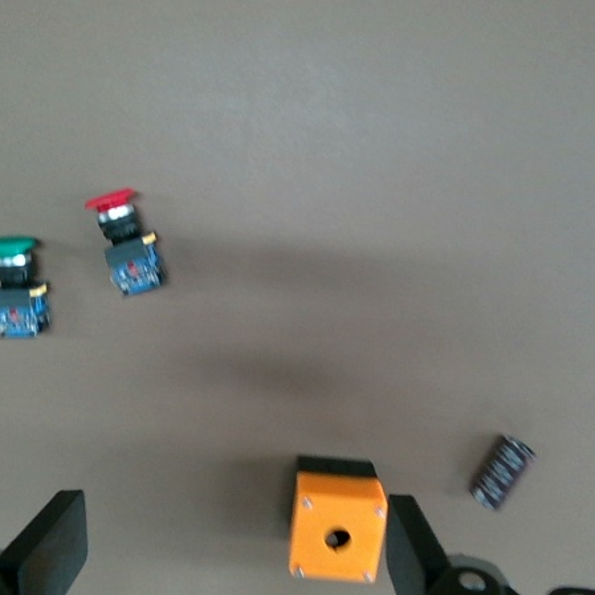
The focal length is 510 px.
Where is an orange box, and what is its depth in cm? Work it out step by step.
Position in the image: (341, 509)
Endpoints: (334, 578), (343, 474)
Apparent size = sqrt((343 - 334)**2 + (578 - 474)**2) = 104 px
True size ~ 8.6 cm
Depth = focal length * true size / apparent size = 510 * 8.6 / 104 = 42.2 cm
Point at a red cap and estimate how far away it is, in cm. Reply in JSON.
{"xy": [110, 199], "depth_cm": 37.7}
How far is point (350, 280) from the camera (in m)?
0.42
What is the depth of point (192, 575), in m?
0.51
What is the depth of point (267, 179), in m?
0.40
